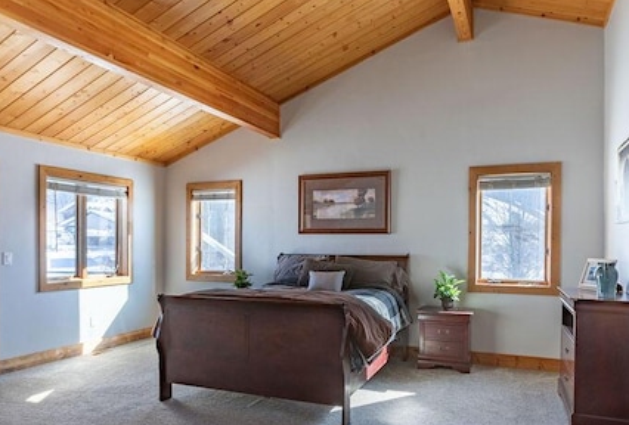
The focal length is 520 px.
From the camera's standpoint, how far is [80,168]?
18.5 feet

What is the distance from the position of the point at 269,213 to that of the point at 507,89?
2.98 metres

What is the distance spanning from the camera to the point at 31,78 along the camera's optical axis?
4173 millimetres

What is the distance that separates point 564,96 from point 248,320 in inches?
149

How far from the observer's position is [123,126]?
5508 mm

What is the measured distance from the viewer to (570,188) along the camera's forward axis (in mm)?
5169

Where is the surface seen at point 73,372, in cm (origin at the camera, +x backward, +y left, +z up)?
(-475, 231, -153)

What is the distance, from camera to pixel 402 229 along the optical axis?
5.78 metres

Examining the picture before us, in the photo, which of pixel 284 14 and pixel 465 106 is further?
pixel 465 106

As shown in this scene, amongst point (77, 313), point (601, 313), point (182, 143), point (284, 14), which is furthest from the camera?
point (182, 143)

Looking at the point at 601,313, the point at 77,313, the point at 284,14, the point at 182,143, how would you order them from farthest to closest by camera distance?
1. the point at 182,143
2. the point at 77,313
3. the point at 284,14
4. the point at 601,313

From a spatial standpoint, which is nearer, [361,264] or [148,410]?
[148,410]

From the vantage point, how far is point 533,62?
5.37 m

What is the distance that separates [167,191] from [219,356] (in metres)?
3.76

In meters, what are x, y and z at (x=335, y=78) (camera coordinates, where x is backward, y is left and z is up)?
(-6.18, -0.24, 1.56)

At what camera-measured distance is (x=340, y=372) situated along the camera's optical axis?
343 centimetres

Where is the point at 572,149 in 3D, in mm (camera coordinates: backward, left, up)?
(-5193, -2465, 596)

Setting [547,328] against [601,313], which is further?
[547,328]

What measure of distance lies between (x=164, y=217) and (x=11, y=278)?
2421 mm

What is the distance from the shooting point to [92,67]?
429 centimetres

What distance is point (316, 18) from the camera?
4.82 metres

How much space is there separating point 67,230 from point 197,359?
8.88 ft

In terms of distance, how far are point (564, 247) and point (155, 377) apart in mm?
4065
